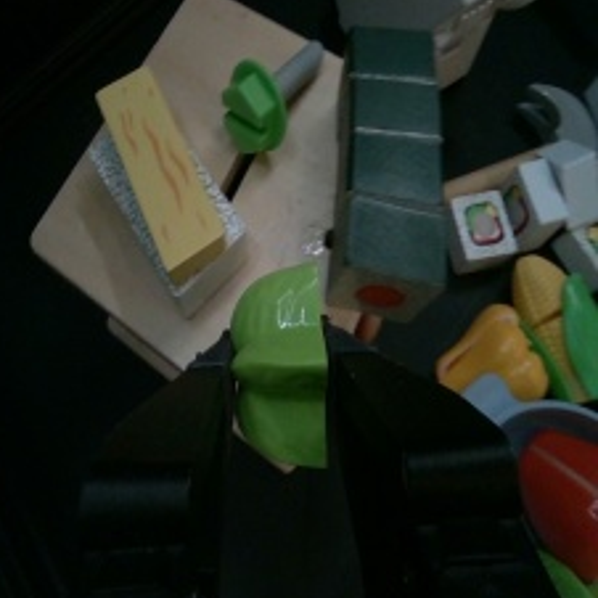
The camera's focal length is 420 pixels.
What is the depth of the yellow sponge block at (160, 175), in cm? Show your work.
Actual span ≈ 2.5 cm
Edge pixels: (133, 188), (191, 161)
Apparent span = √((191 − 133)² + (188 − 161)²) = 64 px
Distance from the camera = focal length × actual span ÷ apparent span = 420 × 2.5 ÷ 64 = 16.4 cm
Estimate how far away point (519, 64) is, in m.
0.359
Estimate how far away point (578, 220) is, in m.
0.281
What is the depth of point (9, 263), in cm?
31.5
